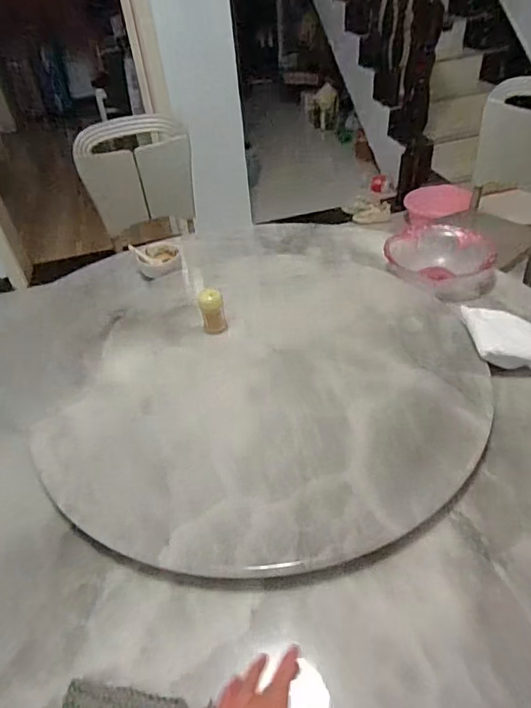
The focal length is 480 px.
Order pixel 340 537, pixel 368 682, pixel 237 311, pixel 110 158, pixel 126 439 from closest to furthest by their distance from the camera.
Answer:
1. pixel 368 682
2. pixel 340 537
3. pixel 126 439
4. pixel 237 311
5. pixel 110 158

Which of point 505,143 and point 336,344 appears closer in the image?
point 336,344

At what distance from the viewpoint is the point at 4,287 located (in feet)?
7.547

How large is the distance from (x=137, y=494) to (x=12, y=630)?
0.212 meters

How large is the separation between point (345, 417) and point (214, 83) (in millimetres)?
1992

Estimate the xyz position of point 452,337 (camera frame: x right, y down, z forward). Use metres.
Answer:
(0.326, -0.027, 0.841)

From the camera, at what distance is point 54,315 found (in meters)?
0.992

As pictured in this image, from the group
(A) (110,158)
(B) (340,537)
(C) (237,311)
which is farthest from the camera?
(A) (110,158)

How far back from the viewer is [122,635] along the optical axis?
1.788ft

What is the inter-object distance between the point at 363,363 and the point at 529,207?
4.573ft

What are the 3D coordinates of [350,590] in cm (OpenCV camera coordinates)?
(10.3, 28.5, 55.8)

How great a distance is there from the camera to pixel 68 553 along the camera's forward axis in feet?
2.061

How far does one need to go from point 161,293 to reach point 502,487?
74.1 centimetres

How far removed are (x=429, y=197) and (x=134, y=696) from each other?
2492 mm

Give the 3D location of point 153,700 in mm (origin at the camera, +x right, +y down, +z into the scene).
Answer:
(-120, 370, 486)

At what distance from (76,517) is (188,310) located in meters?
0.470

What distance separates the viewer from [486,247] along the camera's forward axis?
106.0cm

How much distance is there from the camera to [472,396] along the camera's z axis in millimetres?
748

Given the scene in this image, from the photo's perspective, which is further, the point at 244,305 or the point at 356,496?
the point at 244,305

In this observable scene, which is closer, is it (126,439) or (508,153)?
(126,439)

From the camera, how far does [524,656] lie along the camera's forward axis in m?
0.492

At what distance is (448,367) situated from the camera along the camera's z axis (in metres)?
0.798

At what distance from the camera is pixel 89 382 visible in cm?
83.9
